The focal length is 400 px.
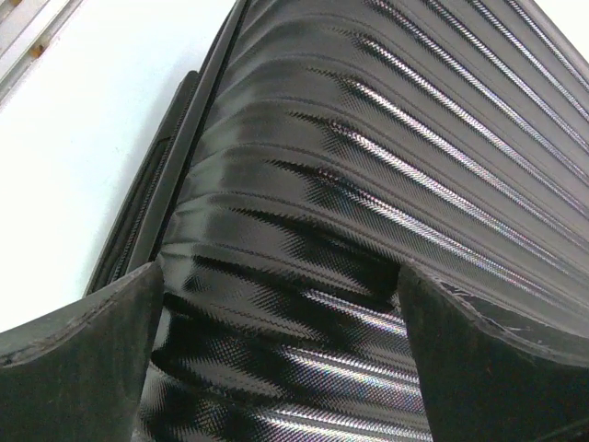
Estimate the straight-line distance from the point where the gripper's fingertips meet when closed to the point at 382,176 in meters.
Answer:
0.052

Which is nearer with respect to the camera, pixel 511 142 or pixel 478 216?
pixel 478 216

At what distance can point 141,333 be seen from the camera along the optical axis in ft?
0.397

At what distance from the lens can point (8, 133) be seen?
0.264 meters

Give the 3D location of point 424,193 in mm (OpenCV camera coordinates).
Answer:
(54, -11, 165)

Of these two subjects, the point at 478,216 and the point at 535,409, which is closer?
the point at 535,409

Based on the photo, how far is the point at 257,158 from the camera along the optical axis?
14.2 cm

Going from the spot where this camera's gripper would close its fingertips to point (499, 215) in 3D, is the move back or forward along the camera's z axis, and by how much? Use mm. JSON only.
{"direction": "forward", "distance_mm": 44}

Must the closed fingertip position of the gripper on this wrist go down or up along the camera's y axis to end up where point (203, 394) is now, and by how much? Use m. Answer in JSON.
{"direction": "down", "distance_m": 0.036}

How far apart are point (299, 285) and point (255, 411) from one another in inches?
1.61

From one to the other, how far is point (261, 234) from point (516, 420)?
86mm

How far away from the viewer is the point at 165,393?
0.126 m

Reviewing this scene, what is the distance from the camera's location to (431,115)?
0.173 meters

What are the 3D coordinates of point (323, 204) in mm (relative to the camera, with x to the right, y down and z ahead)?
(10, -6, 137)

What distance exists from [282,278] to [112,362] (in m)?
0.055

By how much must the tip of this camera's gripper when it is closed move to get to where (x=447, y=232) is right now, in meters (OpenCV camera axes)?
(0.070, -0.013, 0.020)

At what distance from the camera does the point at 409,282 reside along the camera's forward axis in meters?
0.133

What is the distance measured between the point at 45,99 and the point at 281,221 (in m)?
0.241

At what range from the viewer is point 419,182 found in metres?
0.164

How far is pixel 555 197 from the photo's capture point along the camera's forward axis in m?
0.227

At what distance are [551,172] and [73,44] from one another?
0.333m

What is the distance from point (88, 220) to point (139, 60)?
0.134 metres

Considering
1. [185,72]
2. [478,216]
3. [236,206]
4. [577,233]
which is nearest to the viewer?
[236,206]

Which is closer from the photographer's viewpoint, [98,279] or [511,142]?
[511,142]

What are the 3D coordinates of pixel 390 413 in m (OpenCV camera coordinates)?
(0.035, 0.071, 0.145)

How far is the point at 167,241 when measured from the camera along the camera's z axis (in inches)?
6.28

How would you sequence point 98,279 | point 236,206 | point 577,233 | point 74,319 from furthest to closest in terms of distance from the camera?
point 98,279
point 577,233
point 236,206
point 74,319
